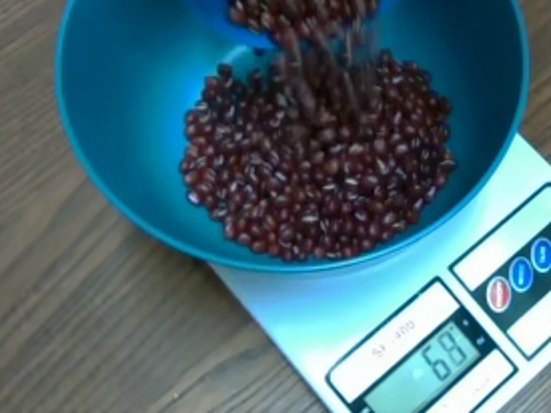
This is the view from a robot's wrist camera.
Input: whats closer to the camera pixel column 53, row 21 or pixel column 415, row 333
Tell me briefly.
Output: Should be pixel column 415, row 333.
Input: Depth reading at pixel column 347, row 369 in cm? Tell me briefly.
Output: 27.7 centimeters, roughly.
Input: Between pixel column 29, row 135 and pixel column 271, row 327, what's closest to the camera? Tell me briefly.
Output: Looks like pixel column 271, row 327.
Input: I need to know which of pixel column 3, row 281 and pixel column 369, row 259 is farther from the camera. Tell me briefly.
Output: pixel column 3, row 281
